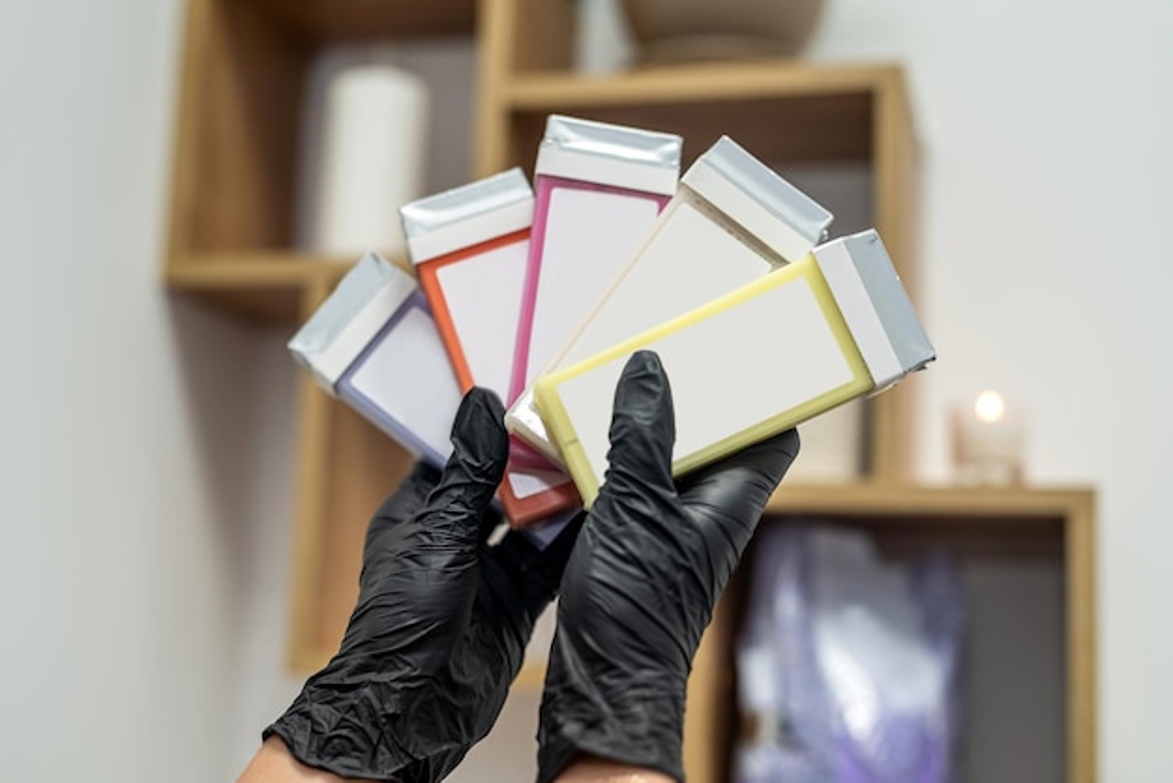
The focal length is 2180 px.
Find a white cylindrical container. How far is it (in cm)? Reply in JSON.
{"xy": [370, 160], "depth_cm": 148.4}
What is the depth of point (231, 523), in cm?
158.2
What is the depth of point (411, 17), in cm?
157.3
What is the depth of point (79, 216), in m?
1.40
